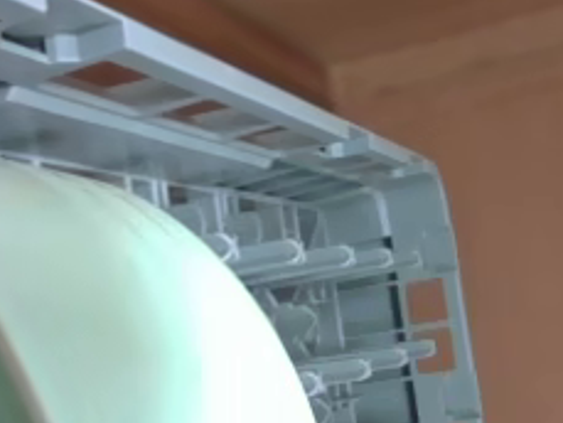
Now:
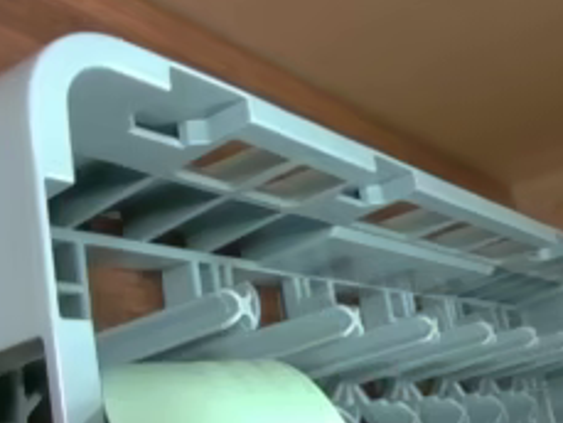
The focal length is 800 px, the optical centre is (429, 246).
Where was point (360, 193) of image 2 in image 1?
[45, 44]
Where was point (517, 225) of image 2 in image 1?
[291, 111]
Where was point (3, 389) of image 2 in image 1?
out of view
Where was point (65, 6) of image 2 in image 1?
out of view
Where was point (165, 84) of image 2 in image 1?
out of view
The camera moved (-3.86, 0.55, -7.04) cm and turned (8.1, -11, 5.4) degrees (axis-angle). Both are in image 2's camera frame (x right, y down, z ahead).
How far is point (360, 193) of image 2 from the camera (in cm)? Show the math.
In image 1: (45, 44)
Lens distortion: small
With the camera's turn undone = (45, 44) rotated by (-8.1, 11, -5.4) degrees = (216, 197)
Disparity in x = 216 - 360 = -144 px
Pixels from centre = 216 - 429 = -213 px
Depth = (focal length · move right - pixels from centre · move ahead) / disparity = (800 · (-3.86) - (-213) · (-7.04)) / (-144) = (-3088 - 1499.52) / (-144) = -4587.52 / (-144) = 31.9 cm
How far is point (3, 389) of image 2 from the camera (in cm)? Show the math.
In image 1: out of view, so can't triangulate
Depth by eye ≈ 16.2 cm
